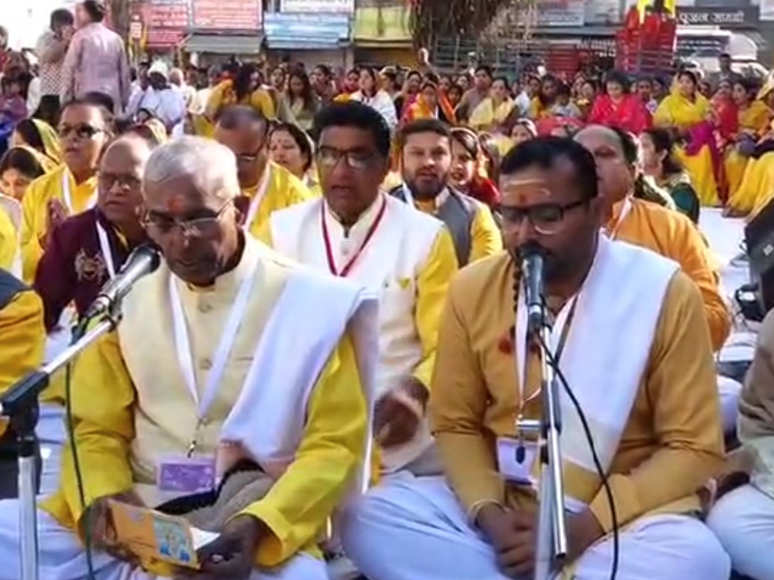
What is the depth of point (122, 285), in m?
2.588
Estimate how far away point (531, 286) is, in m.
2.562
